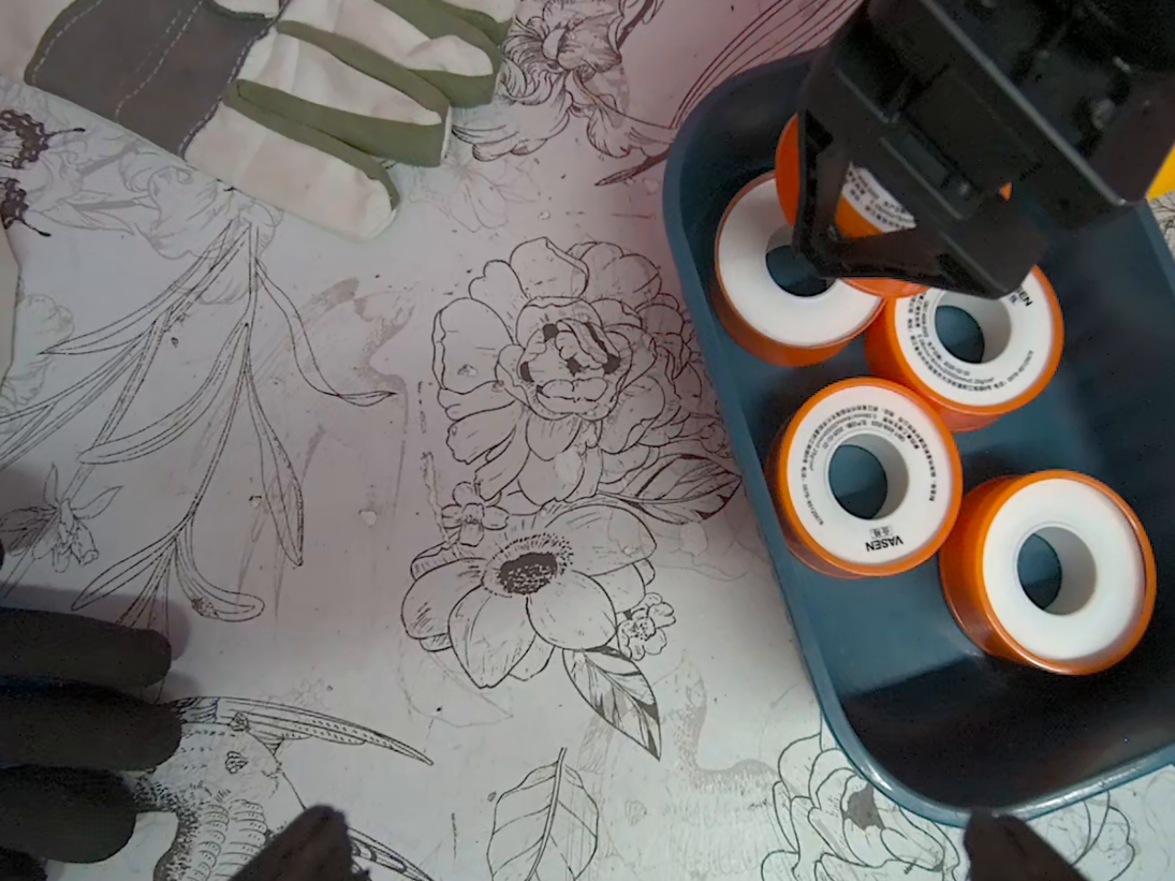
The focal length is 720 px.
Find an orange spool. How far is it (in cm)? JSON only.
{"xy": [1075, 632], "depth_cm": 26.5}
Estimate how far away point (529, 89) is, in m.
0.325
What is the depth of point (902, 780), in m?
0.227
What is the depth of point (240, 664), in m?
0.276
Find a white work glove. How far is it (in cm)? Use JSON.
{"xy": [252, 15], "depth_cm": 31.5}
